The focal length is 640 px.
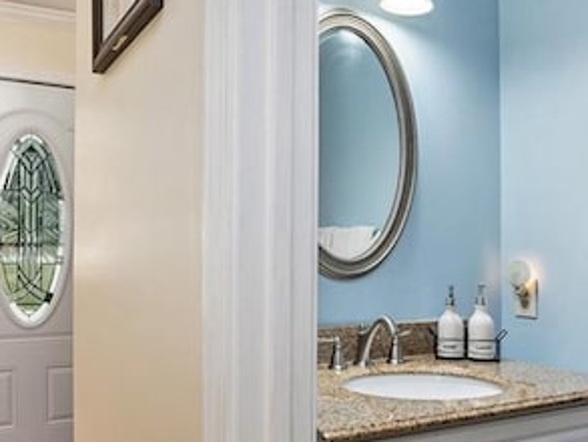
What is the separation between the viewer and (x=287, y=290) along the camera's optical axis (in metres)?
0.87

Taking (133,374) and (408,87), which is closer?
(133,374)

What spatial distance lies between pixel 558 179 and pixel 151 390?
4.91ft

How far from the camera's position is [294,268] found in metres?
0.87

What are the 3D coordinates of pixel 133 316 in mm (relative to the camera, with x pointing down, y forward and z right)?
(182, 1184, -307)

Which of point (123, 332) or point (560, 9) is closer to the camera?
point (123, 332)

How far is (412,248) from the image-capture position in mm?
2019

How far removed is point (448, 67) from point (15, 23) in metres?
2.34

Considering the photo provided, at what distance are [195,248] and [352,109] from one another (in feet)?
3.80

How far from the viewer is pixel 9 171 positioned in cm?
323

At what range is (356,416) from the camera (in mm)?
1219

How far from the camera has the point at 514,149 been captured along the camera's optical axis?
2188 mm

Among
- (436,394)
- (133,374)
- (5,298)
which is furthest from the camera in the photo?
(5,298)

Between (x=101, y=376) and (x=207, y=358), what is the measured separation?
2.12ft

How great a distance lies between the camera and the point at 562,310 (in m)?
2.04

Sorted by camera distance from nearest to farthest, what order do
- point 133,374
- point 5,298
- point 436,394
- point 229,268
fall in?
1. point 229,268
2. point 133,374
3. point 436,394
4. point 5,298

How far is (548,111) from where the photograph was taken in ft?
6.87

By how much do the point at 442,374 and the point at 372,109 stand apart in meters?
0.81

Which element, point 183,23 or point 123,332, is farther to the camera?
point 123,332

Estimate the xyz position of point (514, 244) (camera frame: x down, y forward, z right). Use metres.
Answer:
(0.08, 2.17, 0.71)

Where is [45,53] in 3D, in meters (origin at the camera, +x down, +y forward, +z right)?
(-0.90, 3.36, -1.35)

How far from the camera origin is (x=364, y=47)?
1979 mm

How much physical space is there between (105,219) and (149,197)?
32 centimetres
